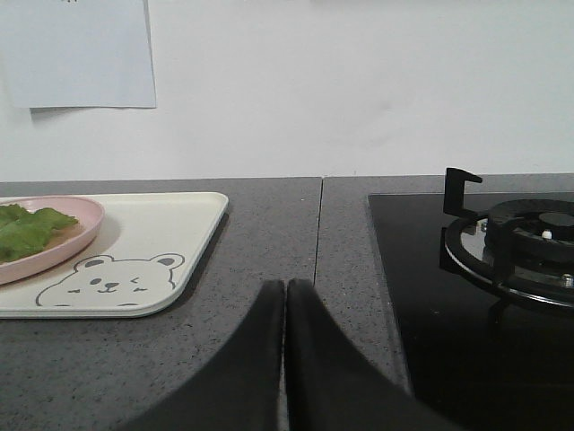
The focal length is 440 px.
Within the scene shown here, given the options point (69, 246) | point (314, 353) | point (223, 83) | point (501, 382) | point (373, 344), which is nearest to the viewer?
point (314, 353)

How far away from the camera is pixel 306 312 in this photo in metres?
0.096

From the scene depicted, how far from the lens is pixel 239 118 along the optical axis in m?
0.663

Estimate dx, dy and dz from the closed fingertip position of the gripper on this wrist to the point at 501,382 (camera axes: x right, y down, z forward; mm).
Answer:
(123, 74, 140)

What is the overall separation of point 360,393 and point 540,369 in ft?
0.834

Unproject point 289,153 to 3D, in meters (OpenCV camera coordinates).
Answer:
(0.002, -0.073, 0.676)

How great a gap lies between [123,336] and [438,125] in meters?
0.504

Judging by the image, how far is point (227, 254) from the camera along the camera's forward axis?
0.444 m

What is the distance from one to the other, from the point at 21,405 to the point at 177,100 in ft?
1.578

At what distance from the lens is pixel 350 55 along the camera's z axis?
2.025 ft

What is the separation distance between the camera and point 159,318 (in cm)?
34.5

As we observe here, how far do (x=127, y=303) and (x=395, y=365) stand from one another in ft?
0.704

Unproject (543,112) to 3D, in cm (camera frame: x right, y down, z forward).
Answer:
(35.4, -12.4, 62.2)

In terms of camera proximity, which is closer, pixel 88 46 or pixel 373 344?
pixel 373 344

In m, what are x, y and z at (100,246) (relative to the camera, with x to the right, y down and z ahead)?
(-0.195, 0.047, 0.467)

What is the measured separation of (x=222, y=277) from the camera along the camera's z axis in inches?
15.79

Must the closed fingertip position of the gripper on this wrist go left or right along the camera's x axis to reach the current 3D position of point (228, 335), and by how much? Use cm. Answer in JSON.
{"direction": "left", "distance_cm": 4.3}

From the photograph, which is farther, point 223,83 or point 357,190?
point 223,83

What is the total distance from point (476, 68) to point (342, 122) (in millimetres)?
193

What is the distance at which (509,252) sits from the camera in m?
0.362

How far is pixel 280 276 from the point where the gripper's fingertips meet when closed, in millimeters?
279

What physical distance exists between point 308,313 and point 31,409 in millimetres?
248

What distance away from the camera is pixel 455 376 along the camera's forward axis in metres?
0.267

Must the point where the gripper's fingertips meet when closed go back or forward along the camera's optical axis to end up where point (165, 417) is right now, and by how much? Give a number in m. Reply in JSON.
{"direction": "back", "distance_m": 0.061}

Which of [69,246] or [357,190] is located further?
[357,190]

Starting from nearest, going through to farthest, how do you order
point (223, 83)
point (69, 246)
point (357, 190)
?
1. point (69, 246)
2. point (357, 190)
3. point (223, 83)

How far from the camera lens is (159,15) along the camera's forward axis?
62.3 cm
